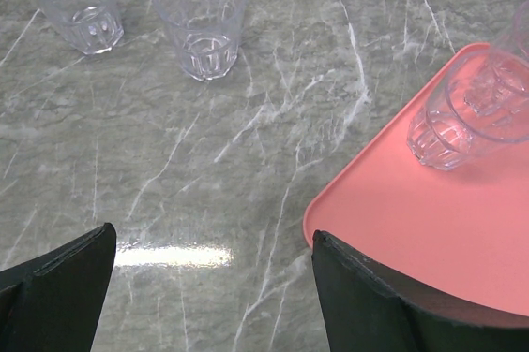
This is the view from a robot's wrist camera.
Q1. how far left or right do the fingers have to go to be in line with the salmon-pink tray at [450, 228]
Answer in centimetres. Round it. Tell me briefly.
A1. 22 centimetres right.

Q2. What is the distance between the camera and the salmon-pink tray? Answer in centimetres. Round it. Answer in a sentence.
A2. The depth is 35 centimetres.

